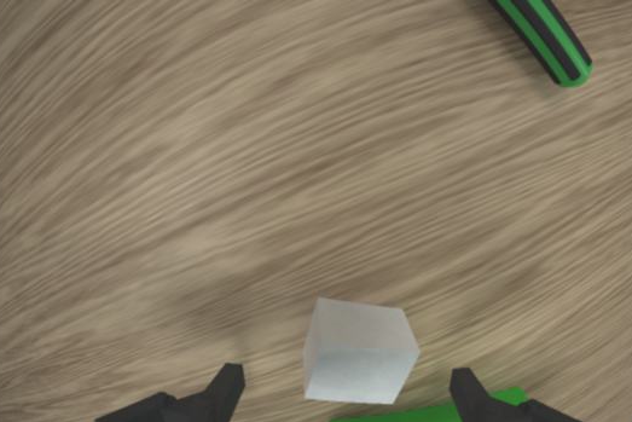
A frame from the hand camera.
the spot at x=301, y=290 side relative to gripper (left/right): Left.
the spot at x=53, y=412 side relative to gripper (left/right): Left.
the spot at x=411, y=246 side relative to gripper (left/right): Right.
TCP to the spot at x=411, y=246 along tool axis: 0.9 cm.
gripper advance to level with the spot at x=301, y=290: 0.8 cm.
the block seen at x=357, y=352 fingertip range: 2.5 cm.
